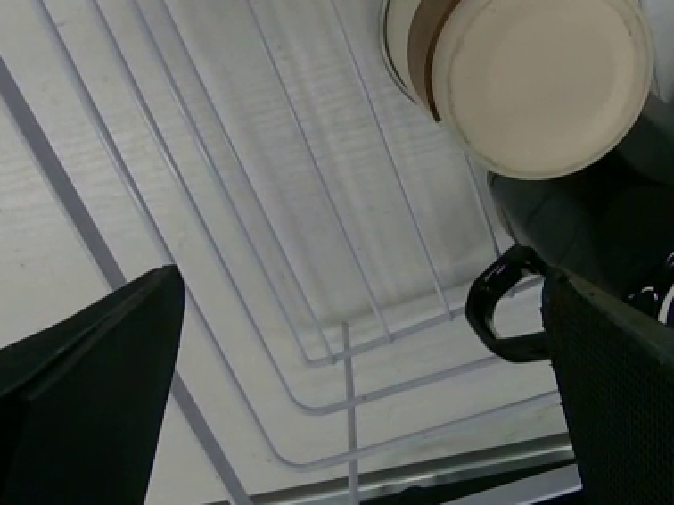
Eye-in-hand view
The gap between the jaw tips and the dish rack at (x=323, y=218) is about 185 mm.
The camera is separated from the black mug at (x=667, y=222) by 205 mm.
The left/right gap between the gripper fingers and the black mug at (x=667, y=222) measures 91 mm right.
